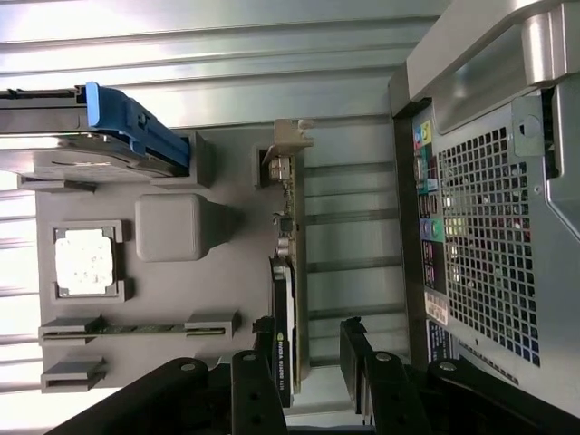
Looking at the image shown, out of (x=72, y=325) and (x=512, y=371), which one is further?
(x=72, y=325)

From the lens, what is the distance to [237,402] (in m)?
0.080

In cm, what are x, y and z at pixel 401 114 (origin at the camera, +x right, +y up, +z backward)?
(8.6, 8.1, -27.0)

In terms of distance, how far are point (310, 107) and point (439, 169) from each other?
0.386 feet

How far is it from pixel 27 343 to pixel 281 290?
242mm

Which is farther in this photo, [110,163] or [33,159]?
[110,163]

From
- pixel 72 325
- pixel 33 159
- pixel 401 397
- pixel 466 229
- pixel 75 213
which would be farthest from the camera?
pixel 75 213

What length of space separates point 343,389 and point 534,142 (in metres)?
0.241

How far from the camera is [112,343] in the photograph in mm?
289

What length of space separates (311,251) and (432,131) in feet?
0.428

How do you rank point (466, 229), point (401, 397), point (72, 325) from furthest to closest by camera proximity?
point (72, 325)
point (466, 229)
point (401, 397)

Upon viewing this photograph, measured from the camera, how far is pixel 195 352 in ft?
0.952

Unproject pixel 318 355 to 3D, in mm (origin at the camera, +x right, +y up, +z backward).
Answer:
(25, -113, -301)

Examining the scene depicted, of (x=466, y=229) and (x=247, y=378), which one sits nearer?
(x=247, y=378)

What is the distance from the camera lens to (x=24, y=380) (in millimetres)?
301

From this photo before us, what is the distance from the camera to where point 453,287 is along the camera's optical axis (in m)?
0.234

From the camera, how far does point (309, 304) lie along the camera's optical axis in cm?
30.0

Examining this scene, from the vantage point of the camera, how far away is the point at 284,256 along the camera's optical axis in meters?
0.221

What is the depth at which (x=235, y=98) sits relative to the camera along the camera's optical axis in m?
0.296

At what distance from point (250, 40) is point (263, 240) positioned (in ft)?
0.547

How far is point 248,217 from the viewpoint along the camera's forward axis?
0.954 feet

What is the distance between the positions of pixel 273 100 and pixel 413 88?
11.5 centimetres

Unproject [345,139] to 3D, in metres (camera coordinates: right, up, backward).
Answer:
(0.047, 0.069, -0.297)
